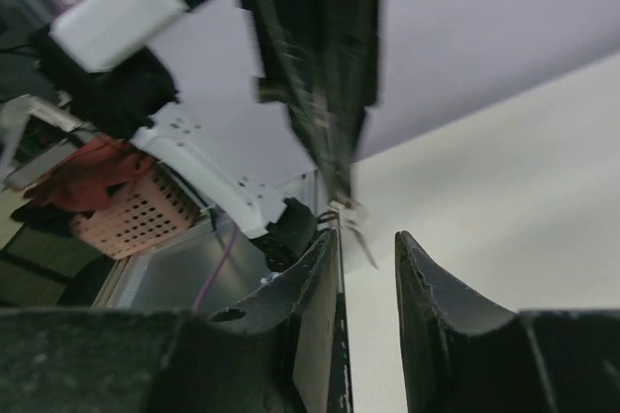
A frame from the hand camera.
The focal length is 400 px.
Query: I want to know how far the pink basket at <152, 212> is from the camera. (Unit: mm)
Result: 866 mm
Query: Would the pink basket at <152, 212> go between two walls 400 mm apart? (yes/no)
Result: yes
